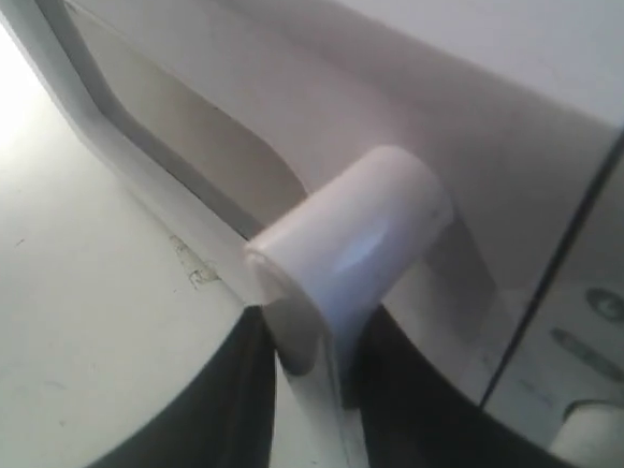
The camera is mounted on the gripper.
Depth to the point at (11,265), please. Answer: Its depth is about 36.1 cm.
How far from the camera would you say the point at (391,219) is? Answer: Around 9.4 cm.
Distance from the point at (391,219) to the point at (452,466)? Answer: approx 4.2 cm
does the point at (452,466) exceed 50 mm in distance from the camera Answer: Yep.
